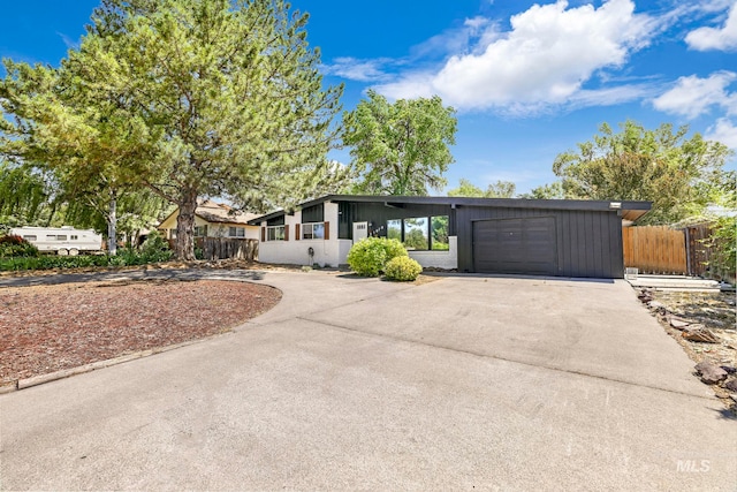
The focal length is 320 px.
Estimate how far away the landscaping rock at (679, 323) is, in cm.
496.9
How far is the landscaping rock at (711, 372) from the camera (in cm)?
301.4
